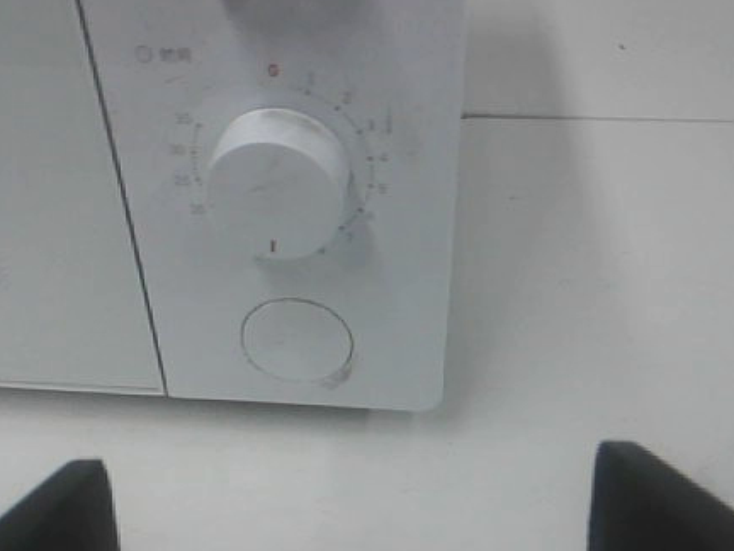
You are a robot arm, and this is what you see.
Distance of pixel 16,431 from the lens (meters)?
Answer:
0.286 m from the camera.
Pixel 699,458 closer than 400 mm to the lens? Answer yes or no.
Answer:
Yes
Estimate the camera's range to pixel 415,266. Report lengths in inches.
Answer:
9.6 in, roughly.
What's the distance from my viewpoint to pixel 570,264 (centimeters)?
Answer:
Its depth is about 38.5 cm.
